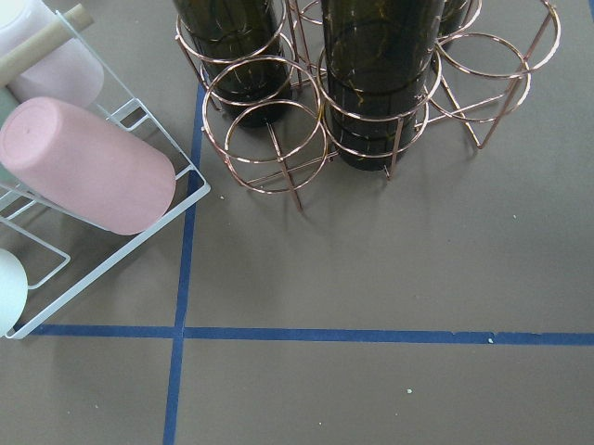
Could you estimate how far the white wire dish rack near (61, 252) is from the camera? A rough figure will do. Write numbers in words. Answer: Three hundred ninety-five millimetres.
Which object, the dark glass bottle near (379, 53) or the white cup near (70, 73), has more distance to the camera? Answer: The white cup.
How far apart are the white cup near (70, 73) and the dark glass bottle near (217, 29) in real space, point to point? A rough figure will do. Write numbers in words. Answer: One hundred twenty-eight millimetres.
